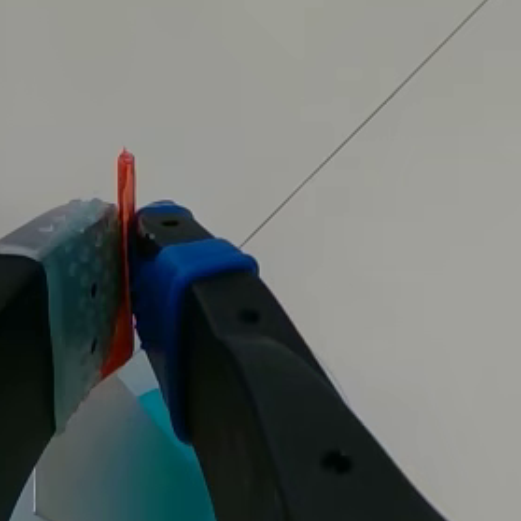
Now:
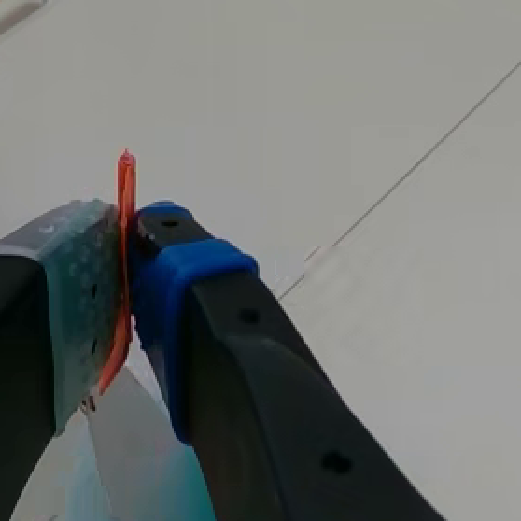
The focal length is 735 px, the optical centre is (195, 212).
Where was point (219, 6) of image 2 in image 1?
out of view
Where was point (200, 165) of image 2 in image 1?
[166, 88]
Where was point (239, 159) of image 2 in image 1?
[209, 80]
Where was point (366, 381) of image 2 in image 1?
[353, 314]
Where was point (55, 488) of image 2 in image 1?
hidden
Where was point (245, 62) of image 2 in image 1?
out of view
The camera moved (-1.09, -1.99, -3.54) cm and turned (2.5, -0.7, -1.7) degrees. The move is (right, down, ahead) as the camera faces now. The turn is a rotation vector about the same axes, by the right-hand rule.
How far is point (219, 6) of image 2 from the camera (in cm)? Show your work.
In image 1: out of view, so can't triangulate
Depth by eye ≈ 46.4 cm
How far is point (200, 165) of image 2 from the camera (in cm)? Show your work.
In image 1: (166, 88)
Lens distortion: small
Corrected for the turn = (166, 88) rotated by (-2.5, 0.7, 1.7) degrees = (178, 120)
Parallax in y = 120 − 165 = -45 px
Pixels from centre = 120 − 212 = -92 px
Depth = (focal length × move down − pixels from centre × move ahead) / parallax = (735 × (-1.99) − (-92) × (-3.54)) / (-45) = (-1462.65 − 325.68) / (-45) = -1788.33 / (-45) = 39.7 cm
